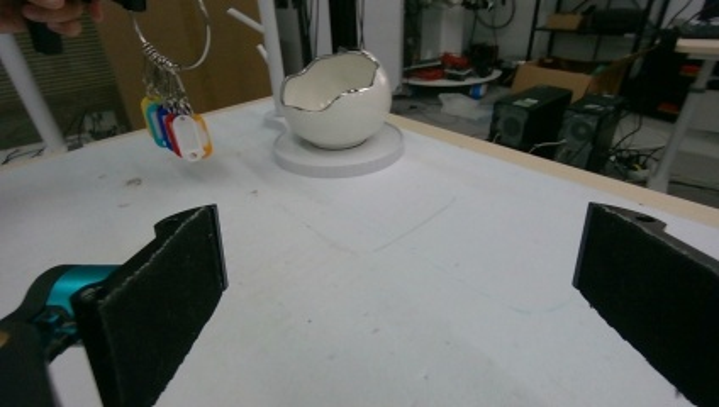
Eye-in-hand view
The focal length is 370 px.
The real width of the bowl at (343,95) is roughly 125 mm.
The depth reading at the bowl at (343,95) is 391 mm.
